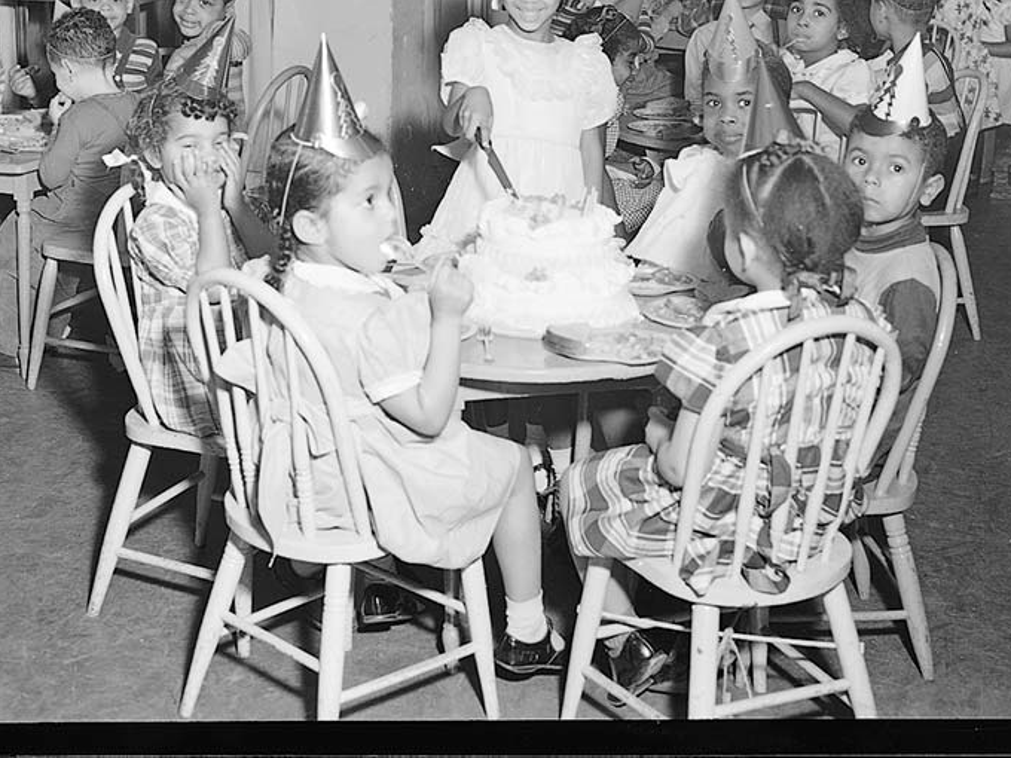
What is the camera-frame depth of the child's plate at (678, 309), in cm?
284.0
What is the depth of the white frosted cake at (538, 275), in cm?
279.9
